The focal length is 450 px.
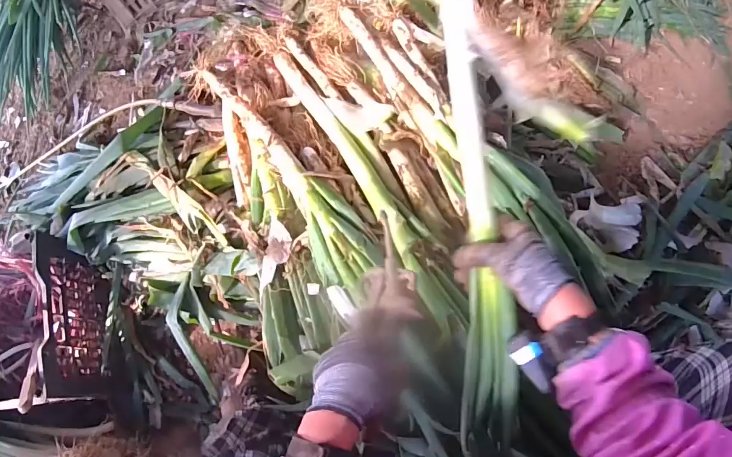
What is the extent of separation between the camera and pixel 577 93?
921mm

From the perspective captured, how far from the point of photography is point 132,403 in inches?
32.74

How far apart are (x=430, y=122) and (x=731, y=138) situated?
2.768 feet

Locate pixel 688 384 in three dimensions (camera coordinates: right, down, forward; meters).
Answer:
(0.343, 0.157, 0.360)

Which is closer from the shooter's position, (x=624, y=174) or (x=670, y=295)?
(x=670, y=295)

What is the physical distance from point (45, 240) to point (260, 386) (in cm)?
52.4

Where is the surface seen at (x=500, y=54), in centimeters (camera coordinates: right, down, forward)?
(18.4, -24.7, 57.0)

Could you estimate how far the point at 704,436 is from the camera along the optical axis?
9.70 inches

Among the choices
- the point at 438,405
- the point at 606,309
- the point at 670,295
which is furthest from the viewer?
the point at 670,295

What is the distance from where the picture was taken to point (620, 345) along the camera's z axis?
1.134ft

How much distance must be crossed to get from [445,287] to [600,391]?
0.287 metres

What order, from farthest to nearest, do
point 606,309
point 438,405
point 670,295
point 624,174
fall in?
point 624,174
point 670,295
point 606,309
point 438,405

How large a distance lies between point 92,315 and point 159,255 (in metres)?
0.238

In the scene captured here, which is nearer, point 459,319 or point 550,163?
point 459,319

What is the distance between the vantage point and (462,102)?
1.661ft

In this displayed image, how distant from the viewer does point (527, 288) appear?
1.381 ft

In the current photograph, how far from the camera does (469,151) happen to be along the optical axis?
490 mm

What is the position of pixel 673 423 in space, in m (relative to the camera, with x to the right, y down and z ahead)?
(0.256, 0.156, 0.279)

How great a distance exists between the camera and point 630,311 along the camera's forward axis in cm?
74.8

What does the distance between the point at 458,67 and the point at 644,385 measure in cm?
41.1

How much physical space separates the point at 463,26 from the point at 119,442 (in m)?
0.970

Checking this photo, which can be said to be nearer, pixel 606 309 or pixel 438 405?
pixel 438 405

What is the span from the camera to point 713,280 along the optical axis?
71.7 centimetres
